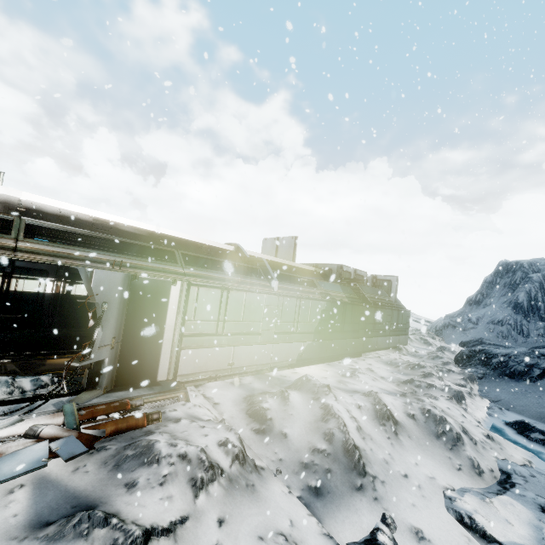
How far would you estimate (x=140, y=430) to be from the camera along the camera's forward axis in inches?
198

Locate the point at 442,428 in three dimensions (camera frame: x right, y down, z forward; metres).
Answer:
(4.76, 4.38, 7.63)

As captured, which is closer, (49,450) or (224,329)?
(49,450)

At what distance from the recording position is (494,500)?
571 centimetres

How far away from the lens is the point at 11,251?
527 centimetres

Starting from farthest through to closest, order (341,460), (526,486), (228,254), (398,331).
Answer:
(398,331), (228,254), (526,486), (341,460)

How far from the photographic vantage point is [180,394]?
6727 millimetres

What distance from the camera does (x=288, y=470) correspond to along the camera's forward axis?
5.45 metres

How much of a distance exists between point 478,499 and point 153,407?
282 inches

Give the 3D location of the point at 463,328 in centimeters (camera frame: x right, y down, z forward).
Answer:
(2098, 612, 2991)

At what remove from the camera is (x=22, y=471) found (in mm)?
3701

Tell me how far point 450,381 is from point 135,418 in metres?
15.1

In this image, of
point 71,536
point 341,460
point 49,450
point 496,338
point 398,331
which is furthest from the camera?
point 496,338

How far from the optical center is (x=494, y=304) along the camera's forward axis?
102ft

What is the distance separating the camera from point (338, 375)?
10797mm

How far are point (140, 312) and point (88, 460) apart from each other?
3.18 m

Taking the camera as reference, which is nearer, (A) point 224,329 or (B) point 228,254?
(A) point 224,329

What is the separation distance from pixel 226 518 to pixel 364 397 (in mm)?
5685

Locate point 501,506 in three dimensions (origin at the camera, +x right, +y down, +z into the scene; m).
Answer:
(4.68, 4.78, 5.58)

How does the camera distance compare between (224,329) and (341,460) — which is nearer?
(341,460)

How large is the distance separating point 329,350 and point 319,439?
21.9 ft

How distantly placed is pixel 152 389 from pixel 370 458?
17.1 ft

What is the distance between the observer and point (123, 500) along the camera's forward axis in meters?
3.55
